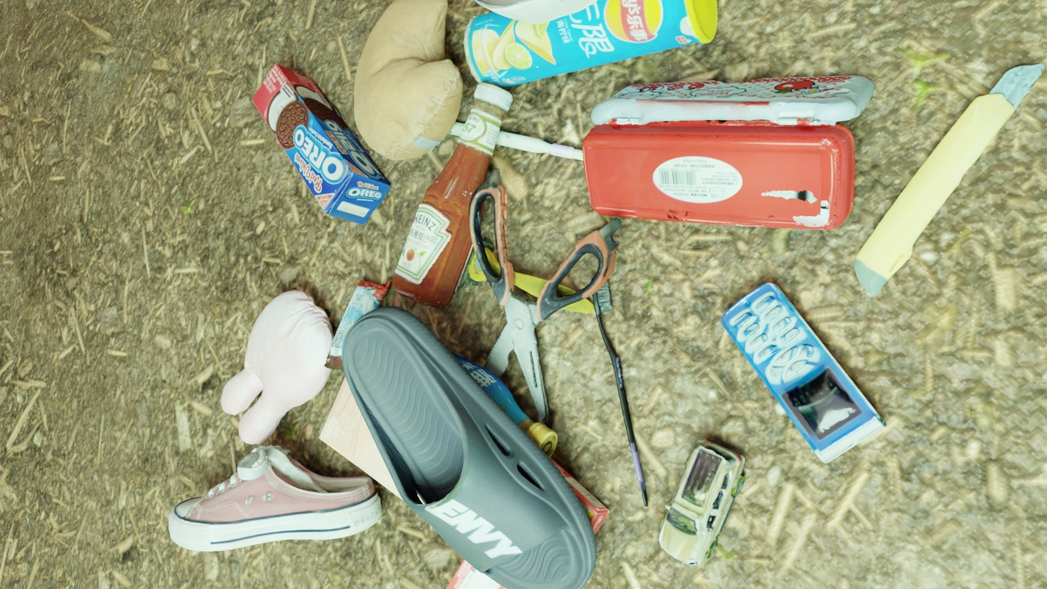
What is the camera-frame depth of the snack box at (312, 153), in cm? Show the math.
Edge pixels: (268, 72), (370, 216)
True span across the view ≈ 19.1 cm
Span in pixels = sqrt((370 - 268)^2 + (216 - 72)^2) = 176 px
Focal length ≈ 750 px
Depth = focal length * true span / span in pixels = 750 * 19.1 / 176 = 81.4 cm
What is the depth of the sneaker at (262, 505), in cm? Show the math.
Edge pixels: (168, 516), (378, 494)
True span across the view ≈ 20.4 cm
Span in pixels = sqrt((378 - 168)^2 + (516 - 494)^2) = 211 px
Depth = focal length * true span / span in pixels = 750 * 20.4 / 211 = 72.5 cm
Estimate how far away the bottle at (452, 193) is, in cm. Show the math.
Edge pixels: (496, 86), (417, 302)
True span across the view ≈ 21.1 cm
Span in pixels = sqrt((496 - 417)^2 + (302 - 86)^2) = 230 px
Depth = focal length * true span / span in pixels = 750 * 21.1 / 230 = 68.8 cm
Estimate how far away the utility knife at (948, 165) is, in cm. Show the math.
Edge pixels: (1022, 65), (862, 287)
True span across the view ≈ 18.3 cm
Span in pixels = sqrt((1022 - 862)^2 + (287 - 65)^2) = 274 px
Depth = focal length * true span / span in pixels = 750 * 18.3 / 274 = 50.1 cm
